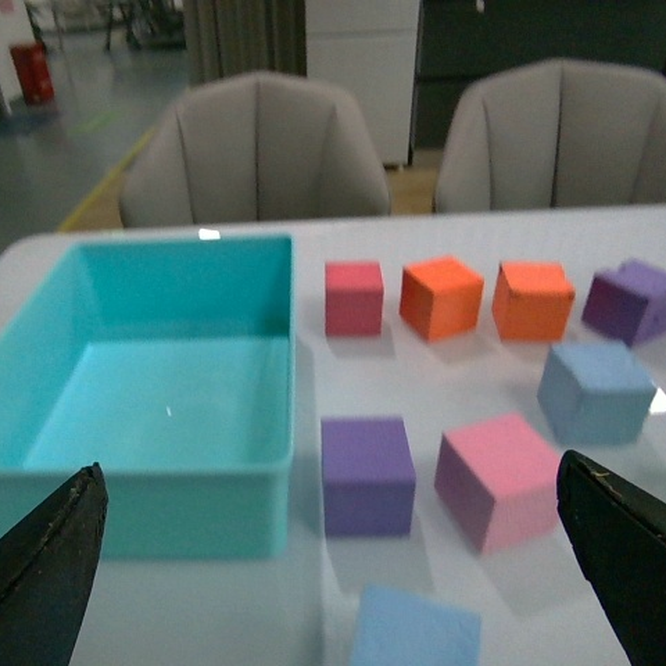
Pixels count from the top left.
- how much further forward from the fingertips to the blue block at <405, 627>
(in millimeters) Format: JSON
- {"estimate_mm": 87}
- can u tell if the blue block at <405, 627> is left or right of gripper
Format: JSON
- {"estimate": "right"}
- in gripper frame, up/down to the blue block at <405, 627> (millimeters)? Format: JSON Positive means up.
- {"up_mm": -190}
